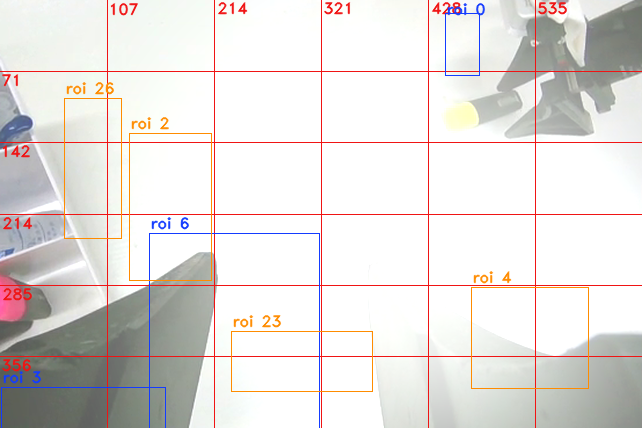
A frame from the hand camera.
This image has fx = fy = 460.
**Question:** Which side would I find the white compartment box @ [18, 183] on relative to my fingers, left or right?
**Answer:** Left.

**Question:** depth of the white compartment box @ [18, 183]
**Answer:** 28.3 centimetres.

